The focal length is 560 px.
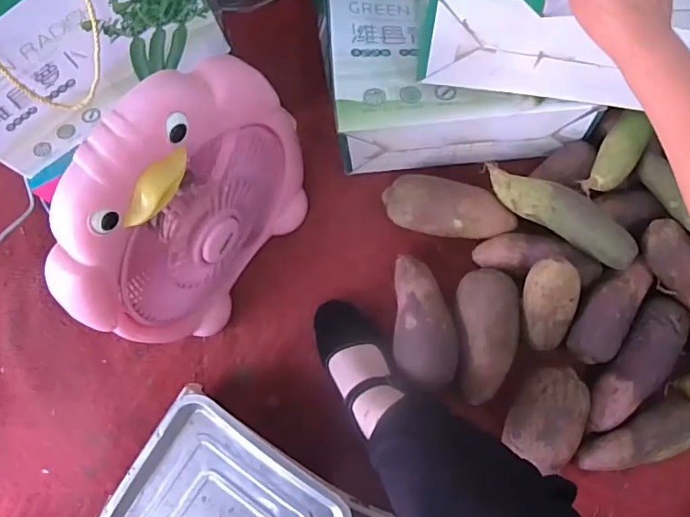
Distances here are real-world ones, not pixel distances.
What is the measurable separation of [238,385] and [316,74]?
18.75 inches

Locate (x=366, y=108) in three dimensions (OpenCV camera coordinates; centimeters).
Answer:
(2.4, -18.5, 67.6)

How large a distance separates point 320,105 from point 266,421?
459 millimetres

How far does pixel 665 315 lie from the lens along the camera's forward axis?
634 mm

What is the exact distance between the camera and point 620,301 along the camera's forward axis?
642mm

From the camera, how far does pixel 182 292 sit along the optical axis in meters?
0.65

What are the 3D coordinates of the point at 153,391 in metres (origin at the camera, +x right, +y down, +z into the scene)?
(-0.279, 0.191, 0.760)

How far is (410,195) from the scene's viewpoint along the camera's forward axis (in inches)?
28.00

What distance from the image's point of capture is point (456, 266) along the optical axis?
2.439 ft

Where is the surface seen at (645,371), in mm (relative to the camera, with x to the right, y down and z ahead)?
(375, 151, 628)

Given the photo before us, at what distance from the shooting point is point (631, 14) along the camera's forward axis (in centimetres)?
32.1

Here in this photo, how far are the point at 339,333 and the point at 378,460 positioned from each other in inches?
8.01

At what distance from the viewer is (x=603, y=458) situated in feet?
2.06

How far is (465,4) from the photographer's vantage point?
549mm

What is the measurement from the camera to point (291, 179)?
735 mm

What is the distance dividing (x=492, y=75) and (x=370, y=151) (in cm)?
18.5
